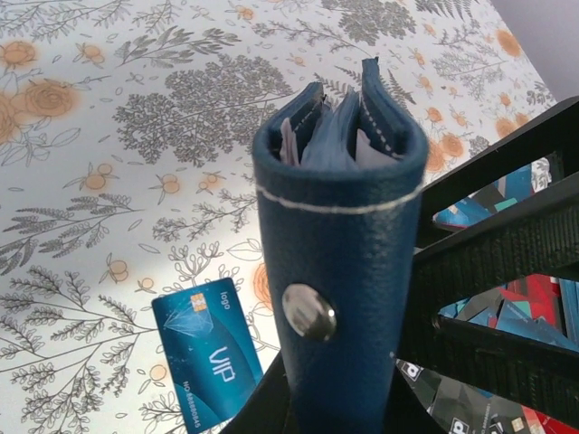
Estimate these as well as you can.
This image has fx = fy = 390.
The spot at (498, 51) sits 0.515 m from the camera.
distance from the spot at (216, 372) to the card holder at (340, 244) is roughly 0.235 m
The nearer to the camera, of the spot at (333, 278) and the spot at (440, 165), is the spot at (333, 278).
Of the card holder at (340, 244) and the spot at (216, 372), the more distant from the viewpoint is the spot at (216, 372).
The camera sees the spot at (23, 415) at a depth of 0.217 m.
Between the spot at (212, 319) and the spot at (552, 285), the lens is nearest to the spot at (212, 319).
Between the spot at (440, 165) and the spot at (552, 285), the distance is 0.171 m.
